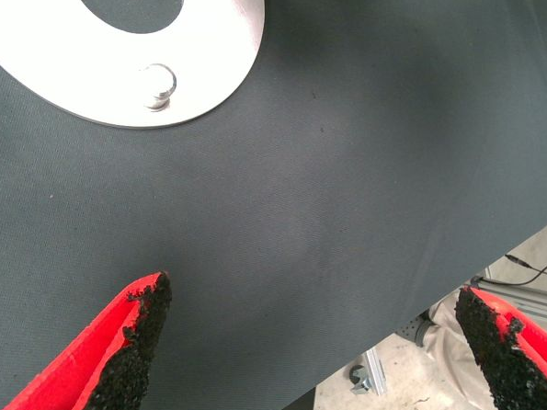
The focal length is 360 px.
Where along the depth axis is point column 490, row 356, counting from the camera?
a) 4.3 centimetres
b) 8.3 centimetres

b

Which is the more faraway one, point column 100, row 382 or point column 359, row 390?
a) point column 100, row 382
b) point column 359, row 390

b

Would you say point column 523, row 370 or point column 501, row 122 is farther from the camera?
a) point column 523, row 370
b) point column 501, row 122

b

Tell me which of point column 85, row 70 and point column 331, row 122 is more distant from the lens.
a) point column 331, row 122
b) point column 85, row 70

a

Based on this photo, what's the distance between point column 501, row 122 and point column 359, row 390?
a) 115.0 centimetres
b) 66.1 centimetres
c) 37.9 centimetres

a

